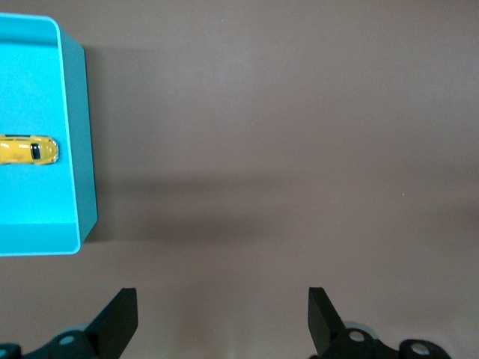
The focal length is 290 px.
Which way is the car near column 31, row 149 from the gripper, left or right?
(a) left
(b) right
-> a
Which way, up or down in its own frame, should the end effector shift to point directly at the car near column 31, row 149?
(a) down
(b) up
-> b
